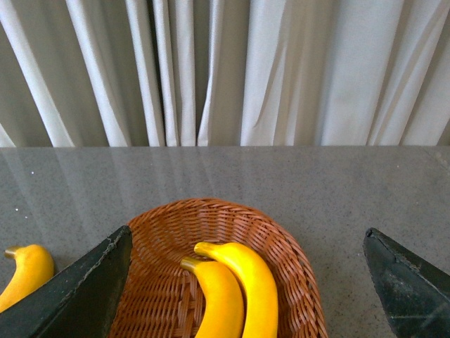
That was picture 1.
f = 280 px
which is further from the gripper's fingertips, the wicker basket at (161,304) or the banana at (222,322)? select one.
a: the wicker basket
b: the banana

a: the wicker basket

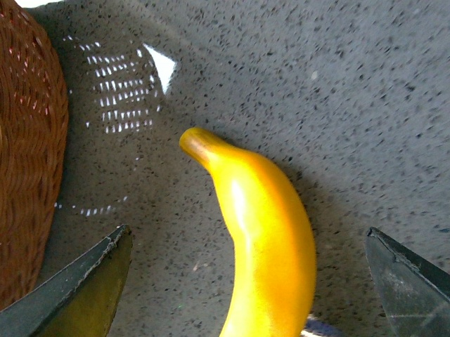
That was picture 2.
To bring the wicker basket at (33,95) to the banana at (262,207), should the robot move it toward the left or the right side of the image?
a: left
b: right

b: right

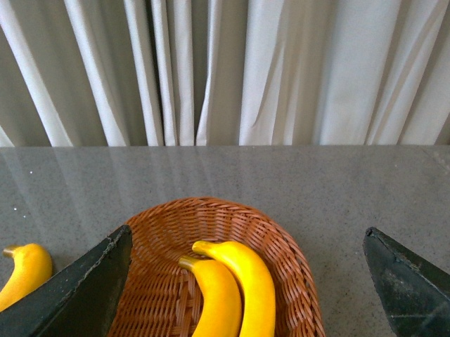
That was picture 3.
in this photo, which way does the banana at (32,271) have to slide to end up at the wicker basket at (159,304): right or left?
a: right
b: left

a: right

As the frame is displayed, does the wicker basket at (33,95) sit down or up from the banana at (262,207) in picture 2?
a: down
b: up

b: up

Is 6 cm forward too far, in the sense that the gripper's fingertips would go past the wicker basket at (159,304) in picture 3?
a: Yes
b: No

b: No

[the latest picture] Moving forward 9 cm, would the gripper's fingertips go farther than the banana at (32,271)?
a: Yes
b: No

b: No

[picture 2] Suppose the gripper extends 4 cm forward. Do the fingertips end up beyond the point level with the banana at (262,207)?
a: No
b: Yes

b: Yes

